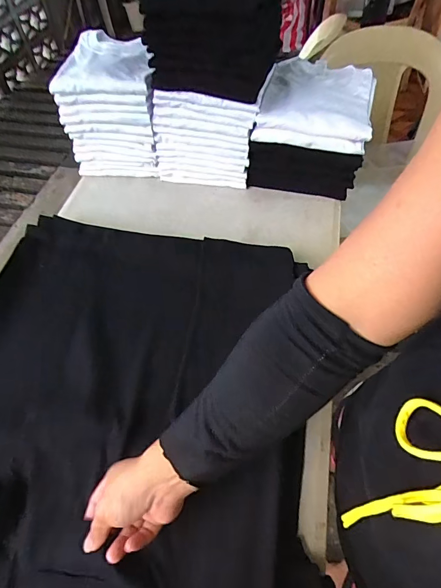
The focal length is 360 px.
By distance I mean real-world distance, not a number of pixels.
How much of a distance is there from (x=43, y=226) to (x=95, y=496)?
518 mm

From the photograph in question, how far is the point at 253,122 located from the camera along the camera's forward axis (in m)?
0.71

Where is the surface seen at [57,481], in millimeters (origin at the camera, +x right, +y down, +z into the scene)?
(-208, 239, 461)

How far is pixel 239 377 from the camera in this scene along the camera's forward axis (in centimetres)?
31.6

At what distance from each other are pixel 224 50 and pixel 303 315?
594 millimetres

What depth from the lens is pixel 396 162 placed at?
140.6 centimetres

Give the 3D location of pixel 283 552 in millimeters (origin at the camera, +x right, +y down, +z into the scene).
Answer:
(73, 298, 417)

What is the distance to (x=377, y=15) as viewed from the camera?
1283mm

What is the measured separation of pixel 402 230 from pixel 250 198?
2.030 feet

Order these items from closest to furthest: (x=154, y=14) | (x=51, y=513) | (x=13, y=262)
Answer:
(x=51, y=513) → (x=154, y=14) → (x=13, y=262)

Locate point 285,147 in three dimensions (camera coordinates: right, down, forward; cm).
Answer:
(13.0, -29.5, 72.6)

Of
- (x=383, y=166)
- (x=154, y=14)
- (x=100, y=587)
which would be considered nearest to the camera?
(x=100, y=587)

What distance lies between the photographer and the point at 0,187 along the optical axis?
2.23 m

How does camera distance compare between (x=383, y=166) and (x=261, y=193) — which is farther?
(x=383, y=166)

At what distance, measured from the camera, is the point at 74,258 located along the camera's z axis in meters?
0.67

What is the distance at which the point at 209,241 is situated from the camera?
0.66 metres

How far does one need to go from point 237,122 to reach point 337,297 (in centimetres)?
56.7

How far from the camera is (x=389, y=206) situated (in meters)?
0.24

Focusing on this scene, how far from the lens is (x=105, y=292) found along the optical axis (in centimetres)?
62.2

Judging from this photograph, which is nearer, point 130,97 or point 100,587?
point 100,587

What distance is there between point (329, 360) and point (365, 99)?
0.72 metres

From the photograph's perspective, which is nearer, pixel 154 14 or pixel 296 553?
pixel 296 553

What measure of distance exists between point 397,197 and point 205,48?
0.57m
